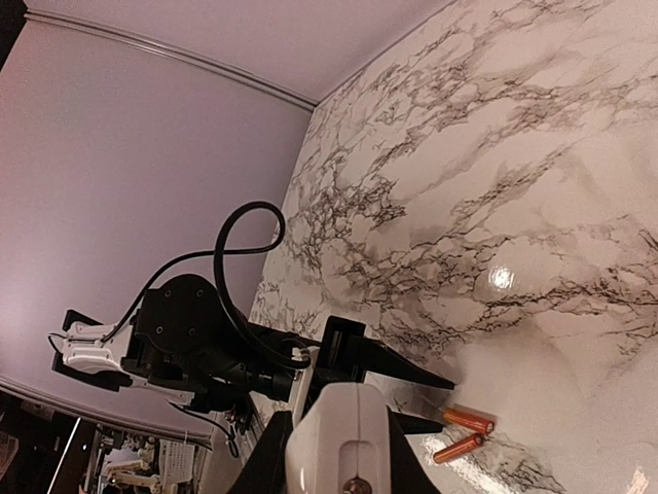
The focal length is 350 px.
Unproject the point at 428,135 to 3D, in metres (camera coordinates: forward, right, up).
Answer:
(0.383, 0.124, 0.126)

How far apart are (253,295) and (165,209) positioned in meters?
0.326

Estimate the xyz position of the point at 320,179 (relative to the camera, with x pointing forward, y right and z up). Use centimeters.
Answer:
(68.5, -0.1, 12.7)

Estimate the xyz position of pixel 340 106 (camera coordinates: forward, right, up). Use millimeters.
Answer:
(714, 42, 292)

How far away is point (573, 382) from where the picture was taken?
0.161 meters

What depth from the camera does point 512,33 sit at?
281 mm

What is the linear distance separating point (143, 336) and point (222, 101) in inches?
32.89

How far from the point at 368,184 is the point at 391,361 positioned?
11.91 inches

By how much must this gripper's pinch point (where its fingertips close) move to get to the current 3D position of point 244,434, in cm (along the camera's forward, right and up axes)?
(55.2, -16.0, -33.9)

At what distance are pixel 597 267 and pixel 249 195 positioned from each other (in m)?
0.851

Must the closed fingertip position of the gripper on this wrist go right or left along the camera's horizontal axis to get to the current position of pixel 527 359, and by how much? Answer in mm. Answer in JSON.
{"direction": "right", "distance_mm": 133}

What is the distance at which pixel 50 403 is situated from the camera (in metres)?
0.721

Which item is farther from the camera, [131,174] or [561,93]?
[131,174]

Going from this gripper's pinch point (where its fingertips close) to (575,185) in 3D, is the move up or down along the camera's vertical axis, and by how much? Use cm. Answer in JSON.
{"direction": "up", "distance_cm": 9.1}

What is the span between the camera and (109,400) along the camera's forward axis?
2.636ft

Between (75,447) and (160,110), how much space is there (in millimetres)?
1123

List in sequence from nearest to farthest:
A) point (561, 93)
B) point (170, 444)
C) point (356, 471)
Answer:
point (356, 471) < point (561, 93) < point (170, 444)

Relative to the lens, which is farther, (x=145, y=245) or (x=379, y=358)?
(x=145, y=245)

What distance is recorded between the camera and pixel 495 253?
0.252m

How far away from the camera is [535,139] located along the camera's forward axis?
238 mm

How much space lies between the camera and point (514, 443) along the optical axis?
0.180 meters

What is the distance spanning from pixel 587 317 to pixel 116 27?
113.8 centimetres

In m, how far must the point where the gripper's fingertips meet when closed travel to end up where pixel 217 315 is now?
0.137

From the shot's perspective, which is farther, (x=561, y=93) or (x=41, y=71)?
(x=41, y=71)

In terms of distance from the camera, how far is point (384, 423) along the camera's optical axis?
70mm

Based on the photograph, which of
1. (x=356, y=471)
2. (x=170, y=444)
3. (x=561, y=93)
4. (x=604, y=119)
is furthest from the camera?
(x=170, y=444)

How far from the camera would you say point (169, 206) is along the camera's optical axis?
2.805 ft
